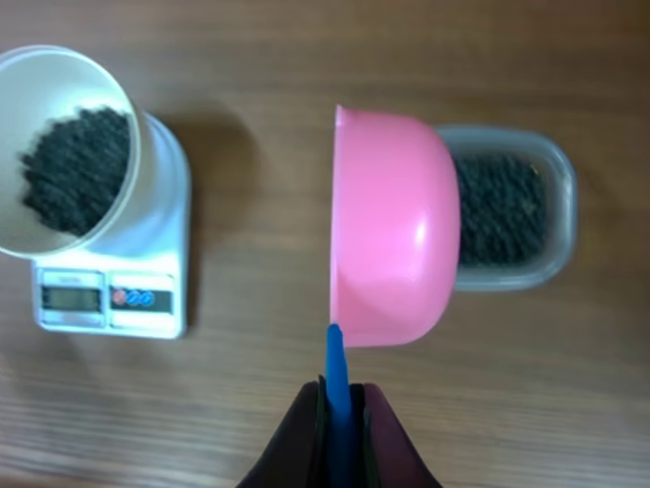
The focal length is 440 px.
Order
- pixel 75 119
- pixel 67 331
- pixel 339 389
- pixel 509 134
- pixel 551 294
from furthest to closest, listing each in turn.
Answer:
pixel 67 331, pixel 75 119, pixel 551 294, pixel 509 134, pixel 339 389

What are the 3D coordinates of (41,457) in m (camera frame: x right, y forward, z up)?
(-0.290, 0.459, -0.219)

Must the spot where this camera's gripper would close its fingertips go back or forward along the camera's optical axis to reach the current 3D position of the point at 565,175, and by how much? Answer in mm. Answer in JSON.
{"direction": "forward", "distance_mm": 224}

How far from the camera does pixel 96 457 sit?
1.474 feet

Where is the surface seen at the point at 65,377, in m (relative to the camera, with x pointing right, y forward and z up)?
(-0.265, 0.458, -0.137)

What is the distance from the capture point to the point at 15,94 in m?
0.390

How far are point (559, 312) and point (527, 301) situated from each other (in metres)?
0.030

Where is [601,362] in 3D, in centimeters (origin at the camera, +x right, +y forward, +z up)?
(24.7, 37.8, -10.6)

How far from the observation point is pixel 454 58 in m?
0.408

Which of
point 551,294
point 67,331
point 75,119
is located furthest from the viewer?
point 67,331

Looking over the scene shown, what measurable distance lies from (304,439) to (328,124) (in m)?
0.386

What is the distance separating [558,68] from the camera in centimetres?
39.3

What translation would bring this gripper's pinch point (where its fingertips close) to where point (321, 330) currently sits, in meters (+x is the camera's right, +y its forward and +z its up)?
(-0.007, 0.323, -0.047)

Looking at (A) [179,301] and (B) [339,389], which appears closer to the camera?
(B) [339,389]

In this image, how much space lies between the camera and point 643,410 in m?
0.371

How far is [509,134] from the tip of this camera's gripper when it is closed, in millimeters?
294

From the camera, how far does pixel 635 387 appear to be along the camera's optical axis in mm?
373

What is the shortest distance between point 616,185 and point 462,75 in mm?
172

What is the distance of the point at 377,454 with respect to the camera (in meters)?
0.062

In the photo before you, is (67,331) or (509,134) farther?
(67,331)

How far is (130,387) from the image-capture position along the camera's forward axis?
446 millimetres

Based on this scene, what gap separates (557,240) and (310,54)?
0.284 meters

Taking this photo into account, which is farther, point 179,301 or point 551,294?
point 179,301

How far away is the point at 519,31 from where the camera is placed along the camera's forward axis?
399 mm

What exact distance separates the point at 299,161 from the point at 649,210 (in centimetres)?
32.1

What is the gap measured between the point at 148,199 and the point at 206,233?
0.068 metres

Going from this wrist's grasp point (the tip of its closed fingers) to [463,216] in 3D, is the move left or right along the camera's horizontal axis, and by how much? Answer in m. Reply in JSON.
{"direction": "right", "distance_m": 0.113}
